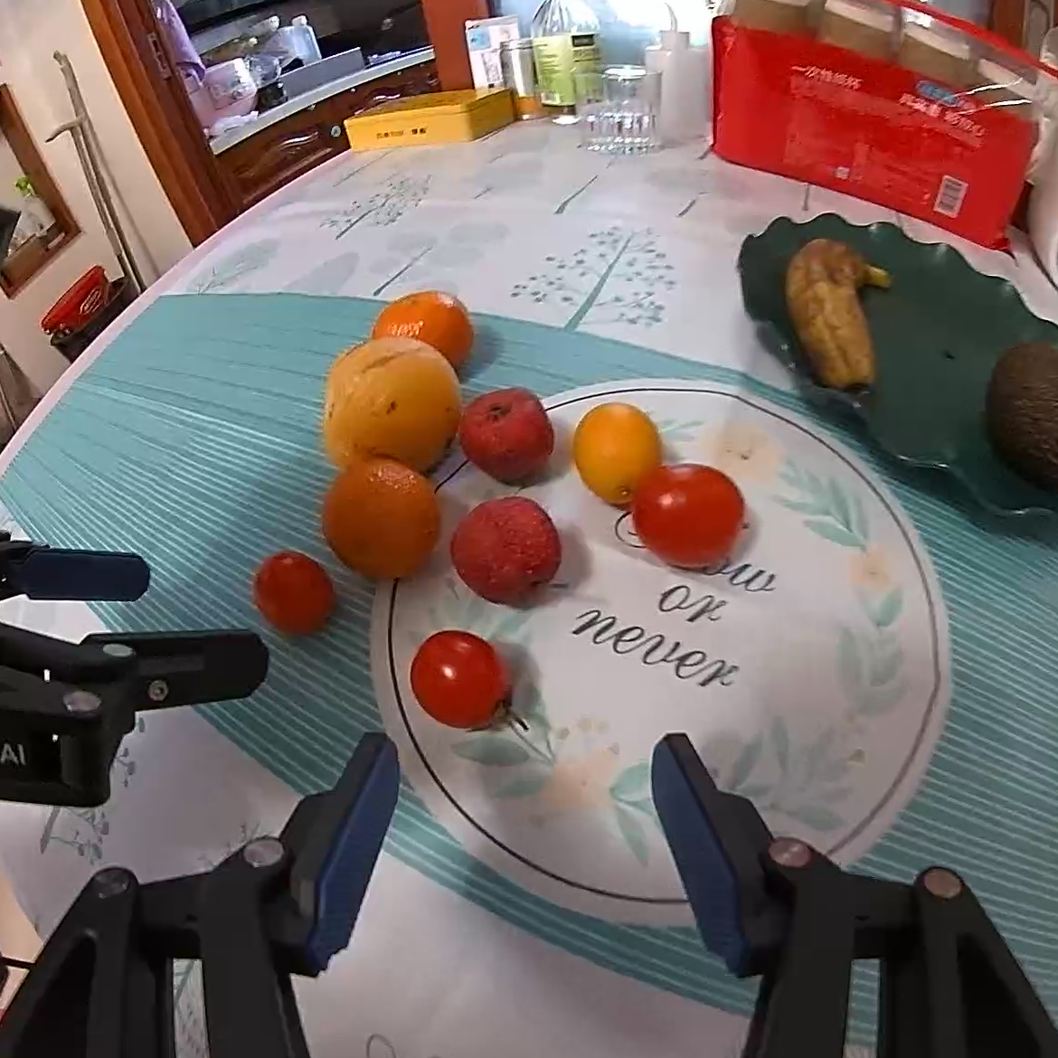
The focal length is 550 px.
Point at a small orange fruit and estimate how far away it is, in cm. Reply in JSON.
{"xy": [379, 510], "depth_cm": 16.5}
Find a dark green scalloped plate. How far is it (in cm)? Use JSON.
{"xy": [941, 325], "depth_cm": 21.6}
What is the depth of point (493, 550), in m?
0.157
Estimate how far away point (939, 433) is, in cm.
18.4
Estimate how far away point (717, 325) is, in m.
0.235
